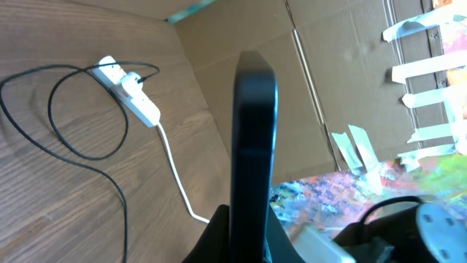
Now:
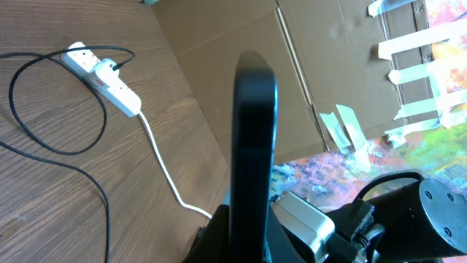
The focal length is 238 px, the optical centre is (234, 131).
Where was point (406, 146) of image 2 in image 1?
[420, 170]
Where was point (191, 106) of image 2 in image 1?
[206, 119]
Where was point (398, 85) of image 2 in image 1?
[411, 109]
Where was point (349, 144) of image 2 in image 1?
[361, 165]
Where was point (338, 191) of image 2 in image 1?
[349, 213]
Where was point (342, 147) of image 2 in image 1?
[353, 167]
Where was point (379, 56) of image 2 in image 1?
[393, 80]
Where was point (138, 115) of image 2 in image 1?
[156, 126]
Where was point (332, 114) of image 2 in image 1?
[344, 134]
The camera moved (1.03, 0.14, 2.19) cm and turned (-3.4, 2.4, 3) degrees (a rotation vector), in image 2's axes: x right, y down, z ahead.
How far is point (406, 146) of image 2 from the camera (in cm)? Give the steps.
Match in image 1: (420, 170)
Lens distortion: small
Without the rotation = (420, 170) rotated by (3.4, -2.4, -3) degrees = (405, 146)
Shift in x = 405 - 406 = -1 px, too small to triangulate
Estimated depth ≈ 95.1 cm
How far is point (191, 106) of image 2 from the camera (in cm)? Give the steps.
Match in image 1: (206, 119)
Lens distortion: small
Without the rotation = (206, 119) rotated by (3.4, -2.4, -3) degrees = (195, 106)
Shift in x = 195 - 191 = 4 px, too small to triangulate
Estimated depth ≈ 96.6 cm
